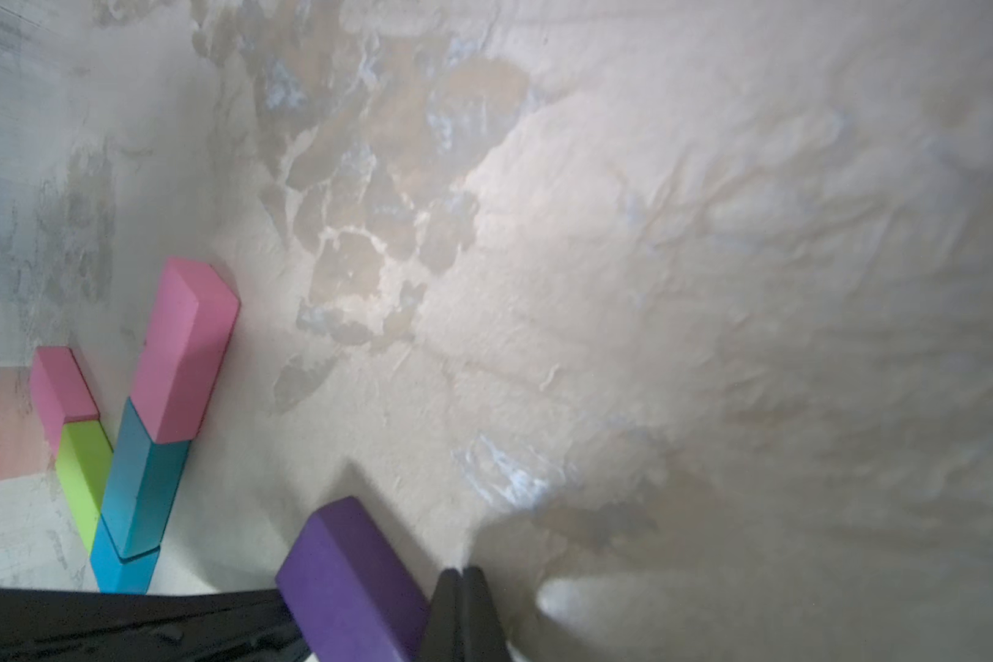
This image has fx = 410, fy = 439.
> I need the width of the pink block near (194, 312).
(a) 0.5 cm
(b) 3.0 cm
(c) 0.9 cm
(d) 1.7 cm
b
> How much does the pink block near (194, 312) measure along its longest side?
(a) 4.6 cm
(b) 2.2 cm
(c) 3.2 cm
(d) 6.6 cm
d
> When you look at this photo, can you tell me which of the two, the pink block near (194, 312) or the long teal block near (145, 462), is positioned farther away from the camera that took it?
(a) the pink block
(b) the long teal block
b
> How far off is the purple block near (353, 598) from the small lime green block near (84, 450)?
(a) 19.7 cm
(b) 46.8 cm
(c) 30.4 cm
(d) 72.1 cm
a
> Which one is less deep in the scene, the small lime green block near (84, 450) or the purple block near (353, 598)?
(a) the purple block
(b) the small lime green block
a
